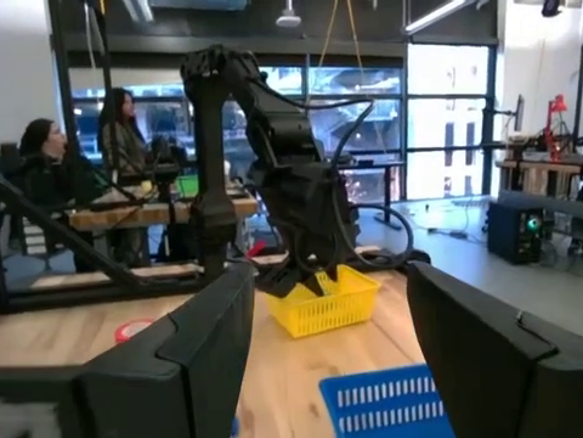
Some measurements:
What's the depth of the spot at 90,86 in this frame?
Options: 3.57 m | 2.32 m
3.57 m
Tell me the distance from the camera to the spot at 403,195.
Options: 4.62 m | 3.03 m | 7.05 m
4.62 m
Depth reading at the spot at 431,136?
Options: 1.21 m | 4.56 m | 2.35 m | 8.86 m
4.56 m
